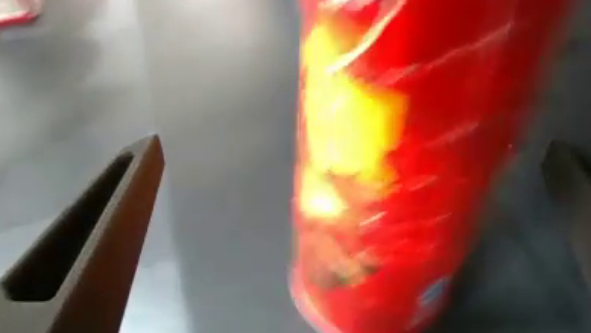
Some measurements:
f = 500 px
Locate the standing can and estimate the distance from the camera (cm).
(400, 123), 11.0 centimeters
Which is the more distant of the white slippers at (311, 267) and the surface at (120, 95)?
I can't spot any white slippers.
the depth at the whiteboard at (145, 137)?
I don't see a whiteboard.
